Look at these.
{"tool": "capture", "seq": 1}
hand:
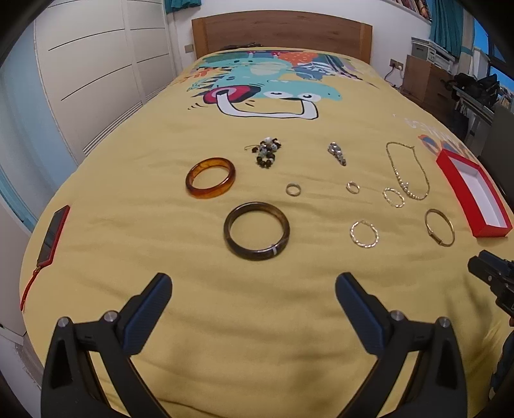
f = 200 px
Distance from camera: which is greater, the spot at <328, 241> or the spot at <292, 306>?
The spot at <328, 241>
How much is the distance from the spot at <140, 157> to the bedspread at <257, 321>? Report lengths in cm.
38.5 centimetres
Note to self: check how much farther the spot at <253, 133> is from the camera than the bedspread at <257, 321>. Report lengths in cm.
19.0 centimetres
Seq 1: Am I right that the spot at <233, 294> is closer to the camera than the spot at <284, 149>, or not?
Yes
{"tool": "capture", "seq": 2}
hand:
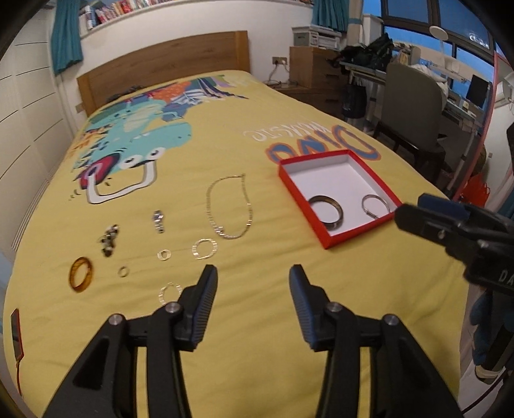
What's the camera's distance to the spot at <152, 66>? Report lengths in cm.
117.9 centimetres
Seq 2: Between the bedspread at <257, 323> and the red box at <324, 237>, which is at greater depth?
The red box
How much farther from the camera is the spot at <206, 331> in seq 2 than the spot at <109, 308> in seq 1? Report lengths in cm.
5.6 centimetres
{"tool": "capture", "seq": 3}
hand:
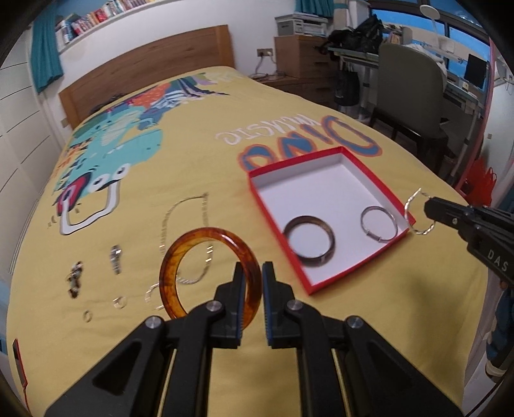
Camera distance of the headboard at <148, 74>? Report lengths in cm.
111.2 centimetres
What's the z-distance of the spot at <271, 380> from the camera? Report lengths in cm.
15.5 centimetres
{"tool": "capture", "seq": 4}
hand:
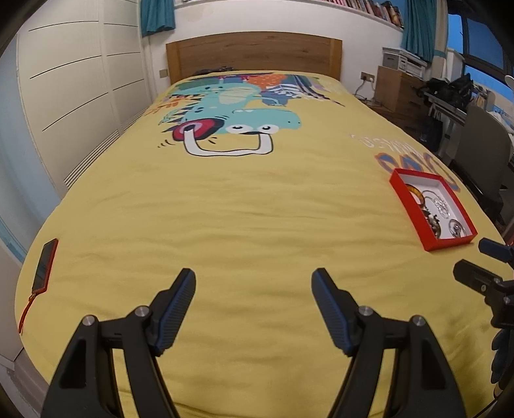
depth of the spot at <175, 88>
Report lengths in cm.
119.9 centimetres
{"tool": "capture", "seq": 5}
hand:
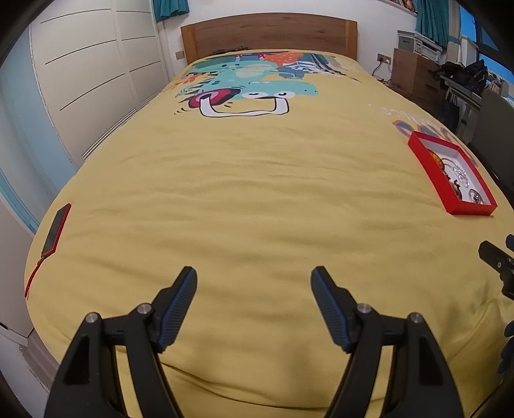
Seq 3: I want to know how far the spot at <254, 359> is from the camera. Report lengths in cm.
17.5 centimetres
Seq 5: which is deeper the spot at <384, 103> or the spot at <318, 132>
The spot at <384, 103>
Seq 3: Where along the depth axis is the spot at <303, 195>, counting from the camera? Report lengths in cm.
32.2 centimetres
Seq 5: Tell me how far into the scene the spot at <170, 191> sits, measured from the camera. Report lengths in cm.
29.5 centimetres
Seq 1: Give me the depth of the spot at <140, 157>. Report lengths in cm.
35.9 centimetres
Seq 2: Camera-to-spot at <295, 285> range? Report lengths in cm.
10.2 centimetres
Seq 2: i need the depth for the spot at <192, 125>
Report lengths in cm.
69.0 centimetres
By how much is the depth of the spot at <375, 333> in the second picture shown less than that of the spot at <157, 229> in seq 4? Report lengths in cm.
26.4 centimetres
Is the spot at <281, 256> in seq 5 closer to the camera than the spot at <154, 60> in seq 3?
Yes
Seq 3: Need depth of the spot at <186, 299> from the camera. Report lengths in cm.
23.0 centimetres
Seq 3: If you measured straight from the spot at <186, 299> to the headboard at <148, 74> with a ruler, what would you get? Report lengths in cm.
172.2 centimetres
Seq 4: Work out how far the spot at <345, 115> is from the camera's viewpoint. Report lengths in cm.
78.7 centimetres
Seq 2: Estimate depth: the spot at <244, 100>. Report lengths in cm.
93.7 centimetres
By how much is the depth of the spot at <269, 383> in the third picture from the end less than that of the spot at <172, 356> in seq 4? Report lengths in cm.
2.7 centimetres
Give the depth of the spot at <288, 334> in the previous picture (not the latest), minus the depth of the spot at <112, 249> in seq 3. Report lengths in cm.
-8.4 centimetres
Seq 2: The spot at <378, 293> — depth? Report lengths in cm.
24.0 centimetres
